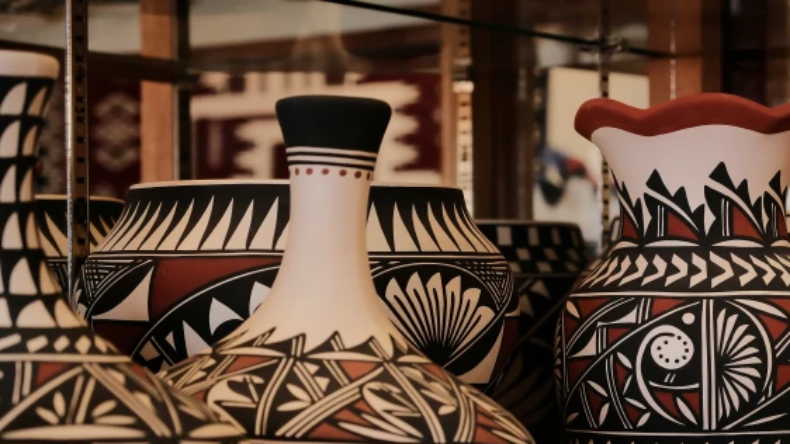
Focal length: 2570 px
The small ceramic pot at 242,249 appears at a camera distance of 1.5 m.
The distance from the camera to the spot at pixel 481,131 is 2.2 m.
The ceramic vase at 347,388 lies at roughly 1.3 m from the camera.
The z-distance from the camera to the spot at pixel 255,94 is 2.2 m.
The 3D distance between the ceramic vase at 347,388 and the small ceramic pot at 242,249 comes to 0.2 m.
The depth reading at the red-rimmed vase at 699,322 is 1.5 m.
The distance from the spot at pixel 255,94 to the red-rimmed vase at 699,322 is 0.8 m.
